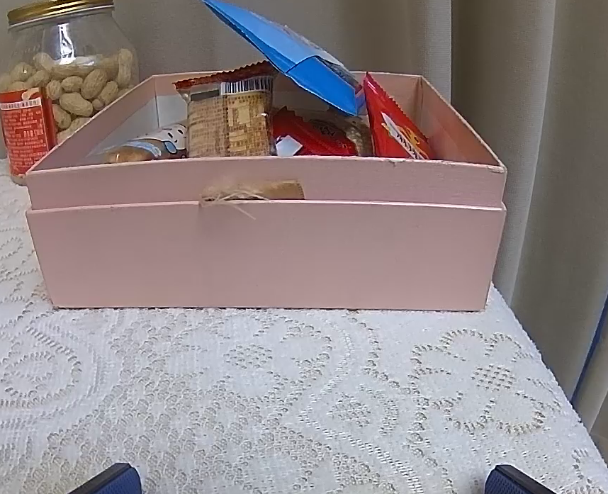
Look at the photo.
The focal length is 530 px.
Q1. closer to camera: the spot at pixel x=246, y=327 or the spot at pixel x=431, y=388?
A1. The spot at pixel x=431, y=388

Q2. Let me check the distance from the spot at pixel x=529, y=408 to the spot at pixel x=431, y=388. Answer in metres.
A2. About 0.038 m

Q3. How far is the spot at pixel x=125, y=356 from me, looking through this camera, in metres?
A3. About 0.199 m

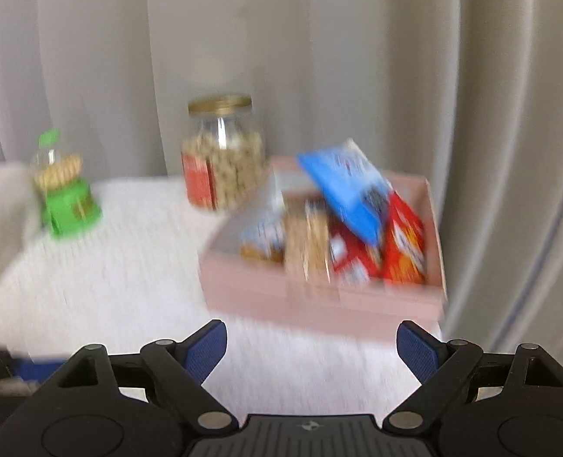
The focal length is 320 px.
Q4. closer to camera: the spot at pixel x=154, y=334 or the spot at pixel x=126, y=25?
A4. The spot at pixel x=154, y=334

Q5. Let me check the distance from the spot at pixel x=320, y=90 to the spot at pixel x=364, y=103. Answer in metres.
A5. About 0.060 m

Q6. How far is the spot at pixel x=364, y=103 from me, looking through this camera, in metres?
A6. About 0.393 m

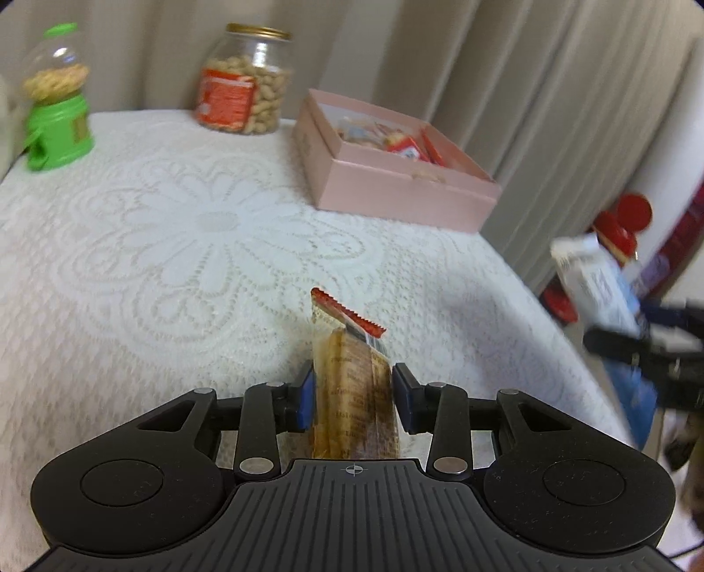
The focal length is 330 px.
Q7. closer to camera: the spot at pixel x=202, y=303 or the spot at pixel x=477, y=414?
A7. The spot at pixel x=477, y=414

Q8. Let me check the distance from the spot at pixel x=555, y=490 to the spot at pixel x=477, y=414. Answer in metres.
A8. About 0.042 m

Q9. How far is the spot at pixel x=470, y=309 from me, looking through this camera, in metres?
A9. About 0.262 m

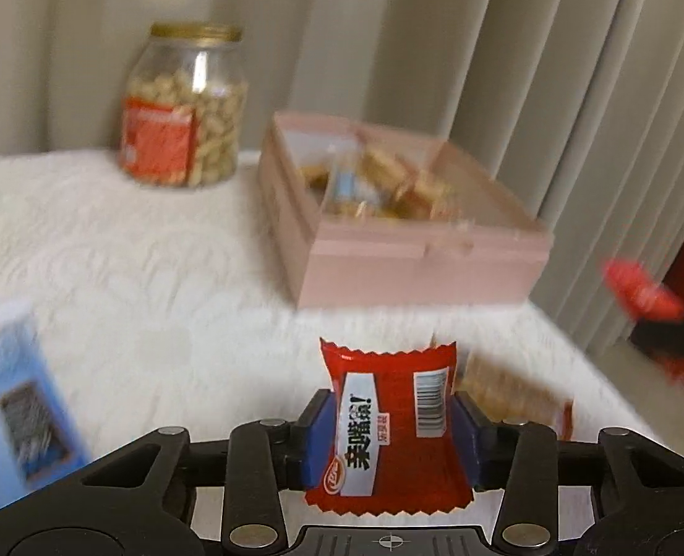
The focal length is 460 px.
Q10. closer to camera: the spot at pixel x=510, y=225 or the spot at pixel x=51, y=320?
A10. The spot at pixel x=51, y=320

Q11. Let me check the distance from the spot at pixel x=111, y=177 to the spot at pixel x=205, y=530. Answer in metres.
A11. About 0.326 m

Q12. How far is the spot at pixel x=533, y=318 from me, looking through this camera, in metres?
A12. About 0.353 m

